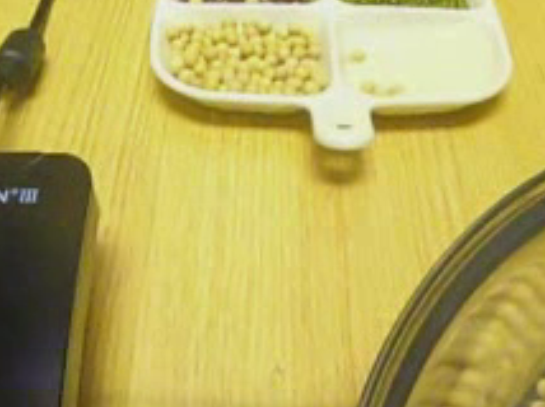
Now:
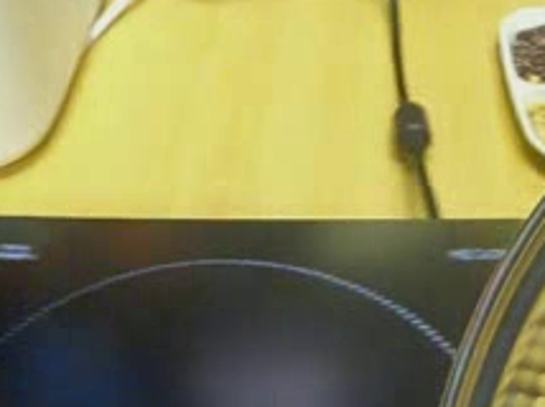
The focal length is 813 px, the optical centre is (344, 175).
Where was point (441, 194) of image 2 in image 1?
[34, 128]
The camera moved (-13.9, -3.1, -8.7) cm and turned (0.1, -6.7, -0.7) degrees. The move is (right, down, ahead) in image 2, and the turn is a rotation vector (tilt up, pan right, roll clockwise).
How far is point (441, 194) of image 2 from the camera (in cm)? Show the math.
Same point in image 1: (34, 128)
Lens distortion: too large to triangulate
Estimated depth ~ 41.5 cm
